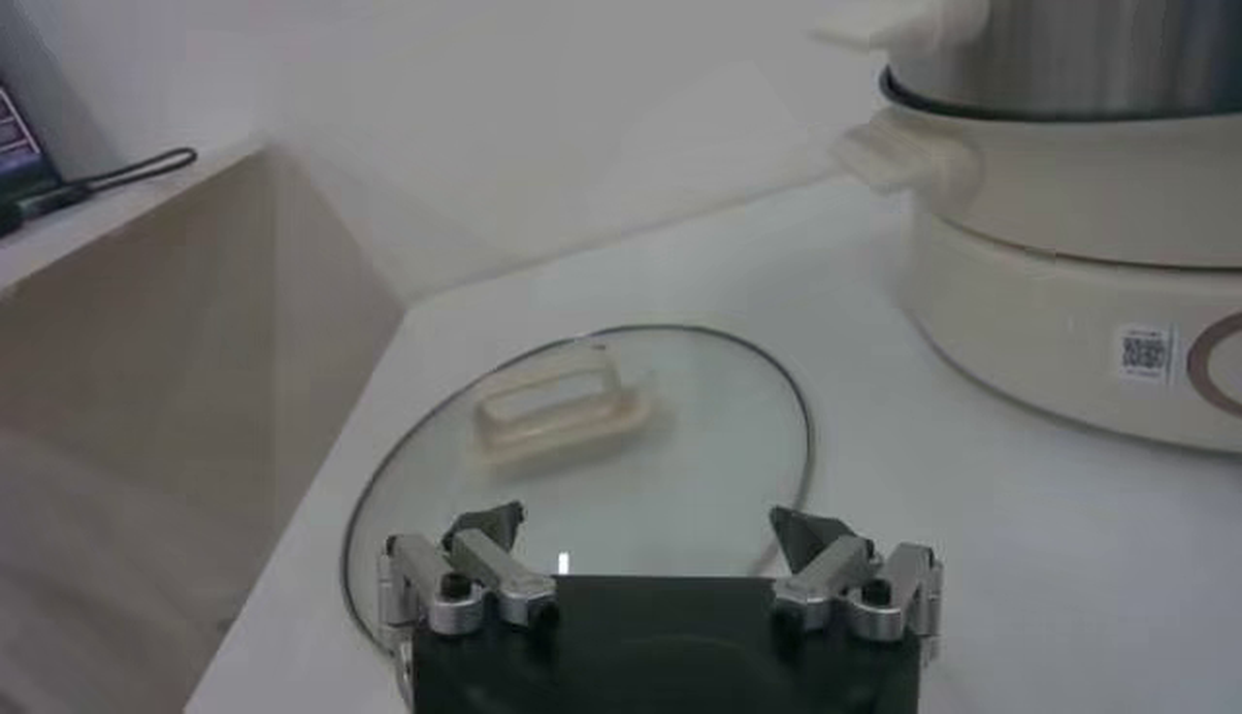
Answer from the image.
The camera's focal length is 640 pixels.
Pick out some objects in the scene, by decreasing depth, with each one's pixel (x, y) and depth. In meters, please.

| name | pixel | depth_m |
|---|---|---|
| black cable | [14, 216] | 0.433 |
| glass pot lid | [651, 451] | 0.366 |
| stainless steel pot | [979, 59] | 0.241 |

